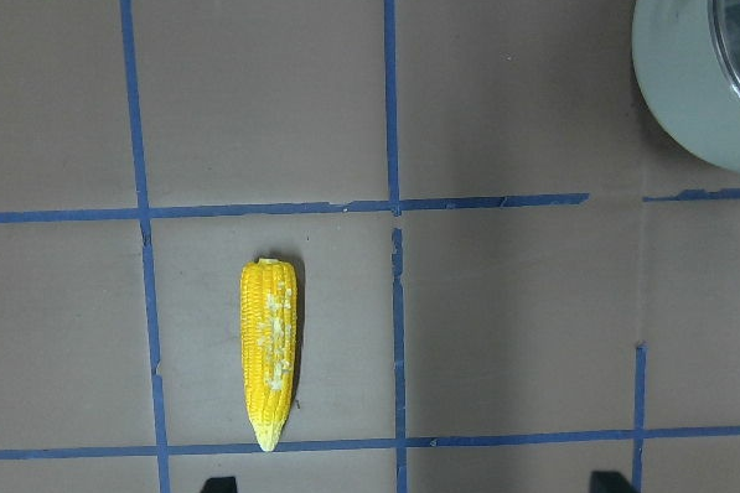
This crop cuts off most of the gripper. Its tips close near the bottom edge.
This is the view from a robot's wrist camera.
The distance from the fingertips to the lid at (734, 0) is 16.6 inches.
The gap between the jaw tips and the corn at (268, 285) is about 14.3 inches.
